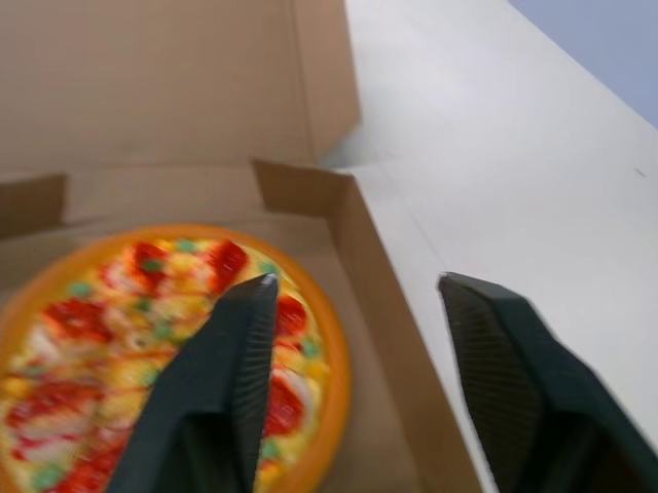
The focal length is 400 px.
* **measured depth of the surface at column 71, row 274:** 0.21 meters.
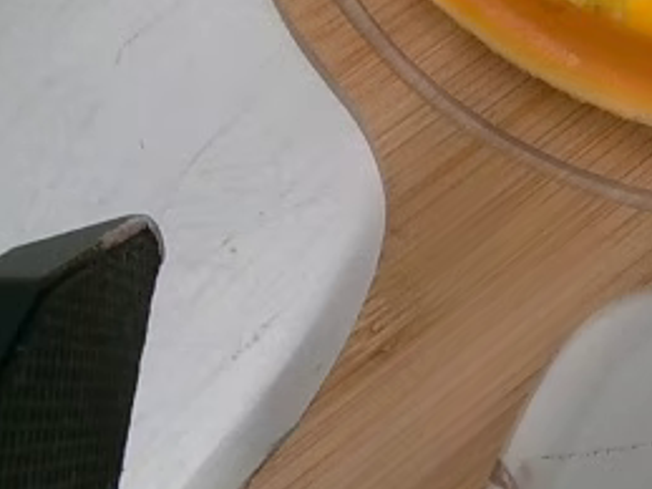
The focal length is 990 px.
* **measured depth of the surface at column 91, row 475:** 0.09 meters.
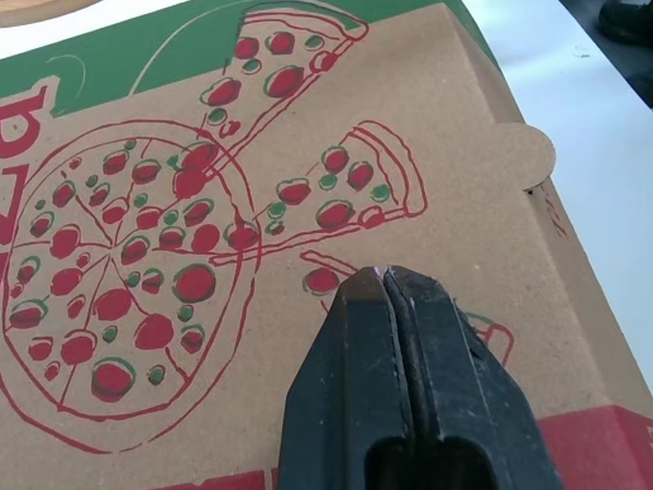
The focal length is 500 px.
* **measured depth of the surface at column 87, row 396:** 0.11 meters.
